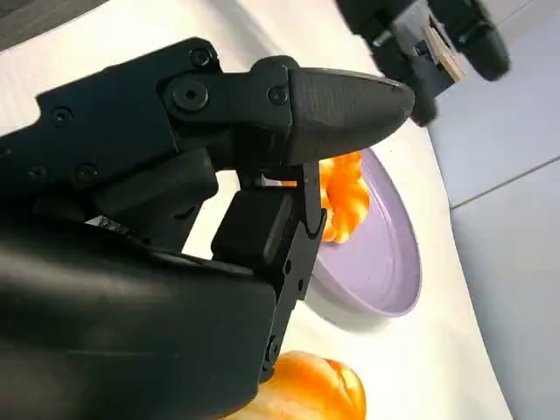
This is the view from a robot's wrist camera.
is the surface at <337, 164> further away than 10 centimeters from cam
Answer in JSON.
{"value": true}
